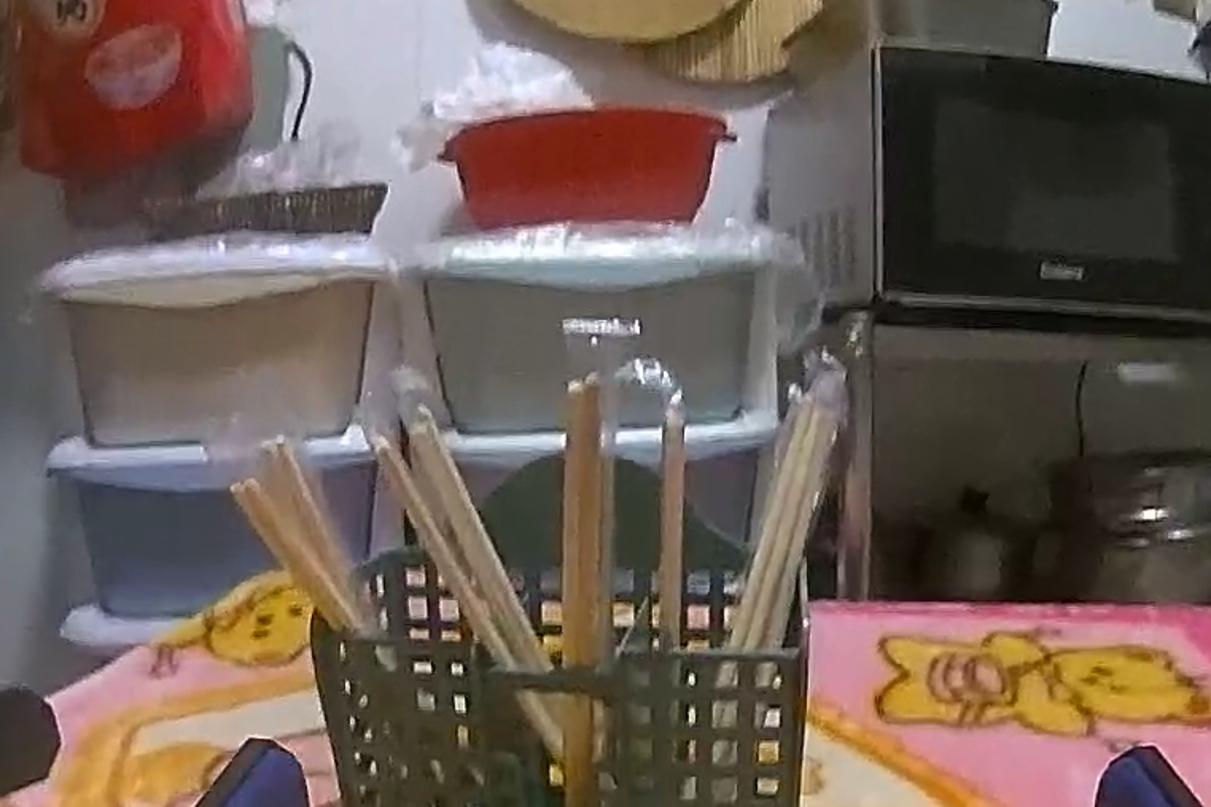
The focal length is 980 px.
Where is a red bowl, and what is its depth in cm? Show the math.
Pixel: (616, 163)
Opposite edges: (457, 170), (712, 161)
Size in pixels = sqrt((712 - 457)^2 + (170 - 161)^2) = 255 px
True size ≈ 25.0 cm
Distance = focal length * true size / size in pixels = 980 * 25.0 / 255 = 96.1 cm
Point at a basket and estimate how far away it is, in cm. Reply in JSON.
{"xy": [449, 788], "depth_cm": 33.7}
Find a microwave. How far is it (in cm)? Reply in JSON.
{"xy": [934, 185], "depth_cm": 89.5}
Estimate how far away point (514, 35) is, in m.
1.125
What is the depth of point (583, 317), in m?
0.843
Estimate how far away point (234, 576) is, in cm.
83.4
